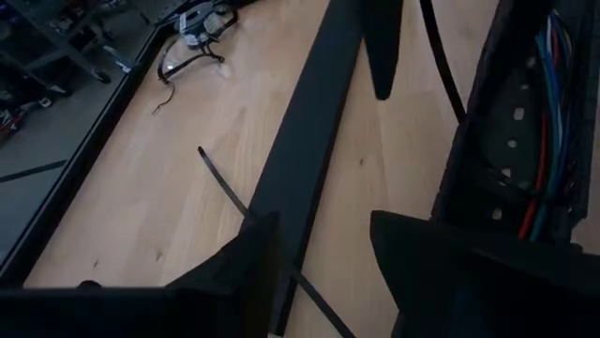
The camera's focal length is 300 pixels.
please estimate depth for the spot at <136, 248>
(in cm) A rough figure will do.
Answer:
25 centimetres.
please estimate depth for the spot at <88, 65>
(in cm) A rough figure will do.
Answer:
280 centimetres.
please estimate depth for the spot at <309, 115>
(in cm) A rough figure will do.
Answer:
26 centimetres.
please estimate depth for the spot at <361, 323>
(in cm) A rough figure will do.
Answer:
16 centimetres.
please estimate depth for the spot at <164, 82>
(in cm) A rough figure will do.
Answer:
41 centimetres.
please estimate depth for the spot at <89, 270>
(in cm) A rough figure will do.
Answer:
26 centimetres.
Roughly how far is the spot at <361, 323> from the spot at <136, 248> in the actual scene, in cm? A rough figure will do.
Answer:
20 centimetres.
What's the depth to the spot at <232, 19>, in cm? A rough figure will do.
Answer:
44 centimetres.
